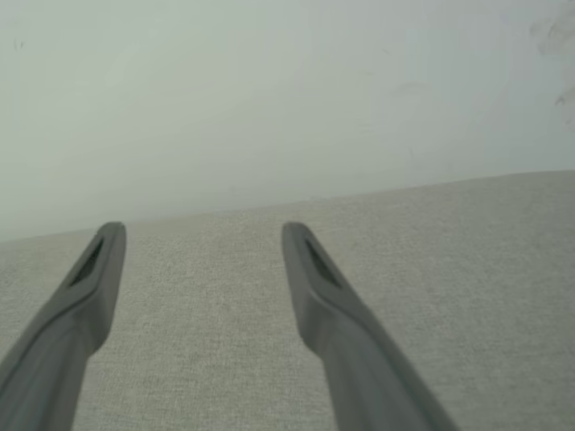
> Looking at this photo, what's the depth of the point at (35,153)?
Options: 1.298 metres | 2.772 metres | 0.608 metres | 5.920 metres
0.608 metres
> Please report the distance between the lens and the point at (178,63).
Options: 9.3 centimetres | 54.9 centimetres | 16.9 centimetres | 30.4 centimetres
54.9 centimetres
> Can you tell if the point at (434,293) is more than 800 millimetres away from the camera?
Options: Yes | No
No
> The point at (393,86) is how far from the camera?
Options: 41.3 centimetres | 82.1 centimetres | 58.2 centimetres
58.2 centimetres
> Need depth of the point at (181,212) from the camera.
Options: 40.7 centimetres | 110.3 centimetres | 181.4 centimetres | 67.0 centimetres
67.0 centimetres
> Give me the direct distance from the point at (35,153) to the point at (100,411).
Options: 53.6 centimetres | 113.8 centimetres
53.6 centimetres
